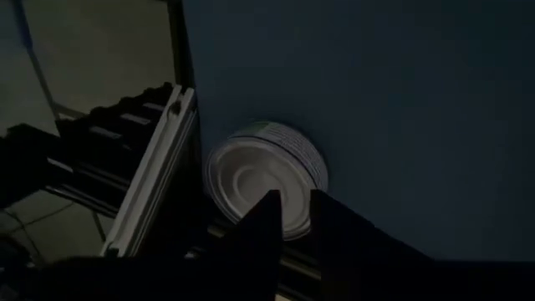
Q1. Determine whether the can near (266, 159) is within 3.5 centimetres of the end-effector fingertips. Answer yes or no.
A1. No

